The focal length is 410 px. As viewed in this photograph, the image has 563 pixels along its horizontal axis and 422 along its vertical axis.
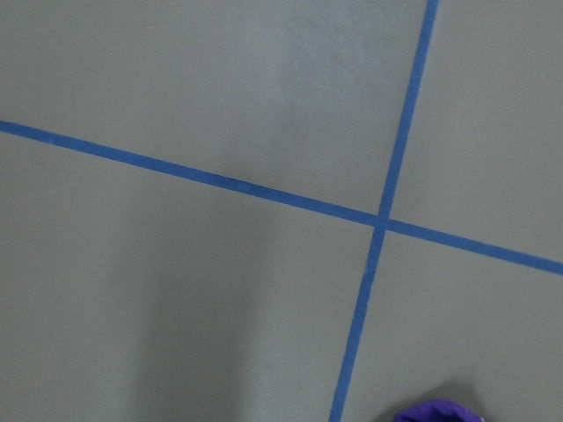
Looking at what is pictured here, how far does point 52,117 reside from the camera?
34.5cm

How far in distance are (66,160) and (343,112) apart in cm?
23.8

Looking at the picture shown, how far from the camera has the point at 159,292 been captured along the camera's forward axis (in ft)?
1.106

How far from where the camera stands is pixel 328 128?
34.7 centimetres

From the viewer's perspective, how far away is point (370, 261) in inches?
13.40

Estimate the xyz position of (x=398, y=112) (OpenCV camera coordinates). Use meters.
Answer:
(0.099, -0.083, 0.349)

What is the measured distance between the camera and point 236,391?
333 millimetres

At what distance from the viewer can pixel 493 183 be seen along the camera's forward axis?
346 mm

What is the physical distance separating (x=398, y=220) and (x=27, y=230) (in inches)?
12.21

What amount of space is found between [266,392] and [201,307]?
0.289ft

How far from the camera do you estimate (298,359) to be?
335mm

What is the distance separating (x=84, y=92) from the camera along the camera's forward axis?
0.347m

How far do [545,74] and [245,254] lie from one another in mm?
303

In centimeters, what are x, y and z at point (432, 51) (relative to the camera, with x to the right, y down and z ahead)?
(13.0, -13.7, 35.3)

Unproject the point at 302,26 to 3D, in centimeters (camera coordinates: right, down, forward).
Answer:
(1.7, -15.9, 35.3)

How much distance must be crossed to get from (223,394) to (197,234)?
0.133 metres

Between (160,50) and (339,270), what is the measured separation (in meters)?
0.242

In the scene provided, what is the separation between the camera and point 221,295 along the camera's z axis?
33.7cm
